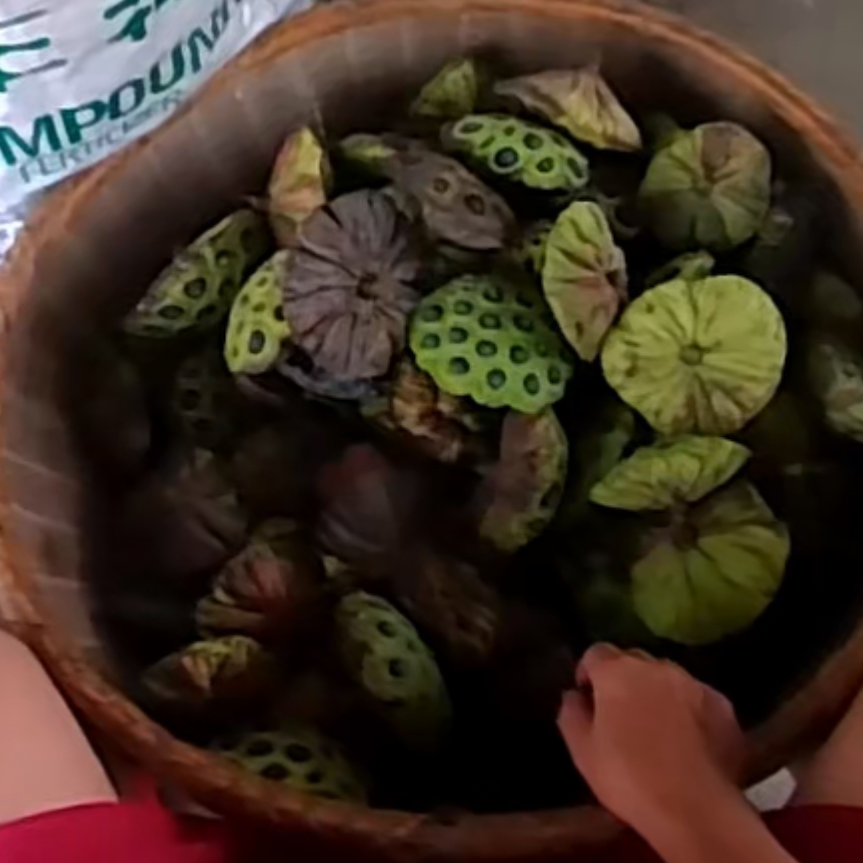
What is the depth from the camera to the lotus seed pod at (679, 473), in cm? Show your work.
Opposite edges: (589, 495), (750, 454)
Real span parallel to the image plane ≈ 10.6 cm
Span in the image = sqrt((750 - 589)^2 + (495 - 454)^2) = 166 px
Focal length ≈ 1180 px
Distance = focal length * real span / span in the image = 1180 * 10.6 / 166 = 75.3 cm
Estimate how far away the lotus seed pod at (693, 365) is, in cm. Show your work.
Opposite edges: (600, 354), (786, 354)
Real span parallel to the image plane ≈ 11.9 cm
Span in the image = 786 - 600 = 186 px
Distance = focal length * real span / span in the image = 1180 * 11.9 / 186 = 75.5 cm
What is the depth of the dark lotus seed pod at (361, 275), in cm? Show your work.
Opposite edges: (352, 191), (352, 386)
Real span parallel to the image plane ≈ 12.4 cm
Span in the image = 386 - 191 = 195 px
Distance = focal length * real span / span in the image = 1180 * 12.4 / 195 = 75.0 cm
